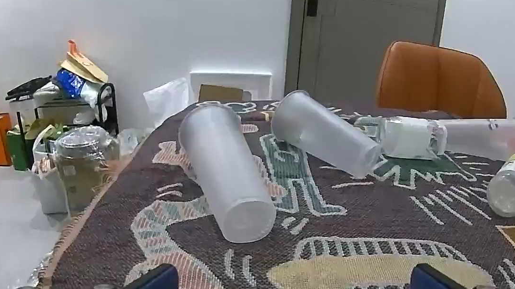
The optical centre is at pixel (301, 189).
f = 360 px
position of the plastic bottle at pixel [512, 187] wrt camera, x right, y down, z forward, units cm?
27.5, 0.6, 39.2

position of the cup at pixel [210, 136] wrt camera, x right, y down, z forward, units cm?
-9.7, -5.2, 39.0

